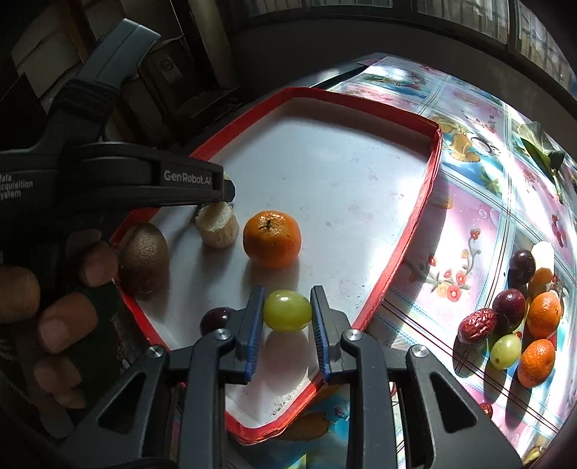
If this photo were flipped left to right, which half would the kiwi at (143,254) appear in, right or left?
right
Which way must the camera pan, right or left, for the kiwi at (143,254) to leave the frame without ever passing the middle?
right
